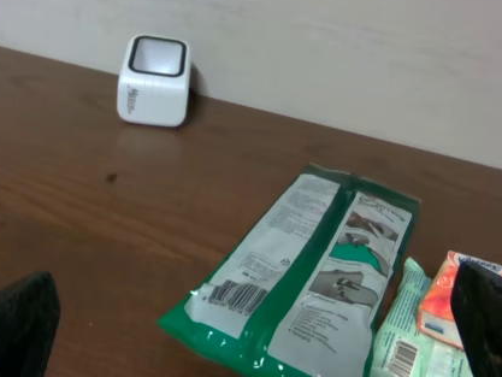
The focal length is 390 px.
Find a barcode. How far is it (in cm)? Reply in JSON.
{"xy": [236, 296], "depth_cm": 28.2}
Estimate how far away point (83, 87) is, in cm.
58.8
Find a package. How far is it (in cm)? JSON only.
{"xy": [277, 317], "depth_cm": 26.6}
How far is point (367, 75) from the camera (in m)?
0.566
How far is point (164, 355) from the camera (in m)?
0.253
